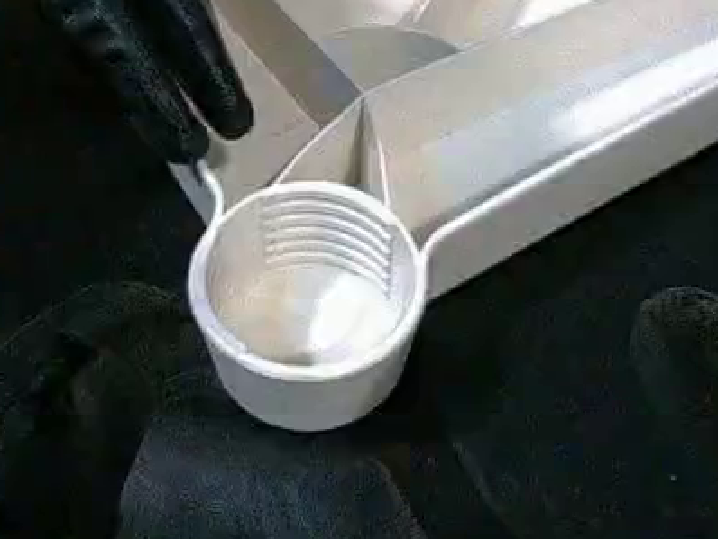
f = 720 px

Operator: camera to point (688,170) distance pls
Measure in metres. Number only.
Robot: 0.259
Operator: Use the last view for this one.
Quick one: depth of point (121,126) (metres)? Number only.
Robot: 0.262
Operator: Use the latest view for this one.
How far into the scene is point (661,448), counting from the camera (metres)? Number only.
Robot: 0.201
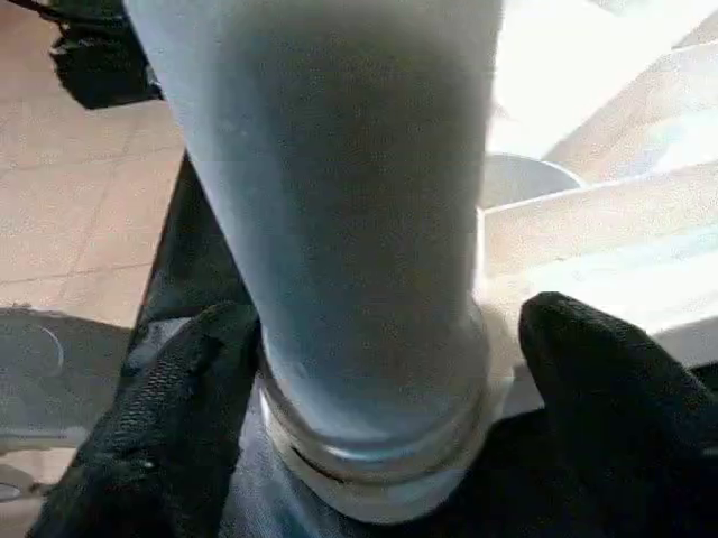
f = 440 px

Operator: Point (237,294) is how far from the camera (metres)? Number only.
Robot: 0.179
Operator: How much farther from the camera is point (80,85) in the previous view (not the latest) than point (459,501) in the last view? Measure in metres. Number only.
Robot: 0.147
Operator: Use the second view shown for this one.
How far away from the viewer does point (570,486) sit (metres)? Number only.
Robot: 0.125
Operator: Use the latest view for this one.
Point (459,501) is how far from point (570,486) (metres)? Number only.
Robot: 0.032
